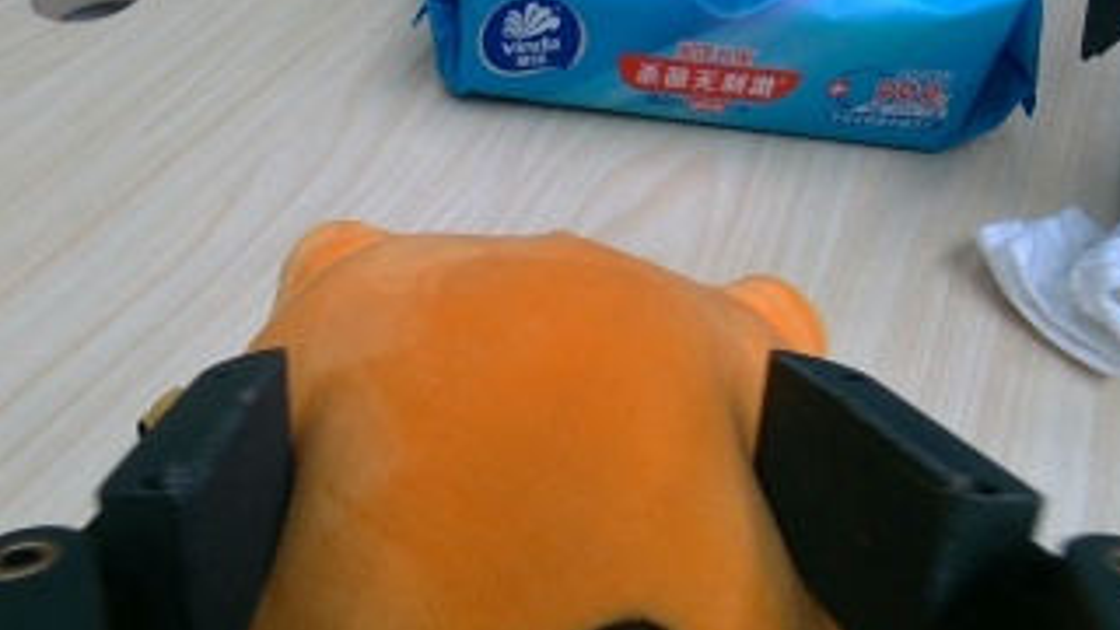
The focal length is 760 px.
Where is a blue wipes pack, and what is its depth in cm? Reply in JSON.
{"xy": [852, 36], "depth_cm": 24.1}
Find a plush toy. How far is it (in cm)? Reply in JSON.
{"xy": [537, 607], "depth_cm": 8.3}
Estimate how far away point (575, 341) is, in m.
0.101
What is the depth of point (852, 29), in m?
0.240
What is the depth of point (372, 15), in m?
0.327
